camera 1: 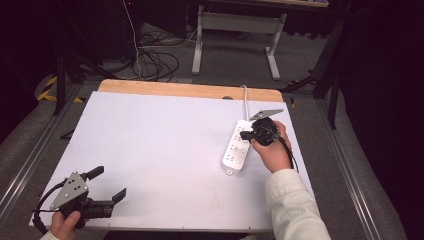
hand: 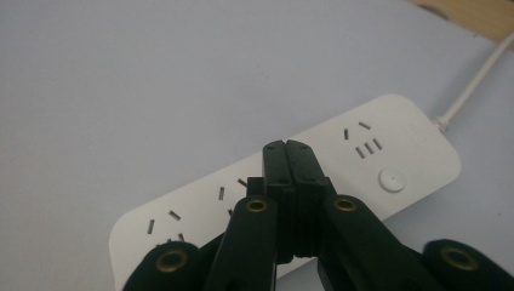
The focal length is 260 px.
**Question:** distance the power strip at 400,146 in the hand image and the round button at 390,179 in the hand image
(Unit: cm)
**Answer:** 2.5 centimeters

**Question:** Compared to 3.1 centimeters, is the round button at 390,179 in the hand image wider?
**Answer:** No

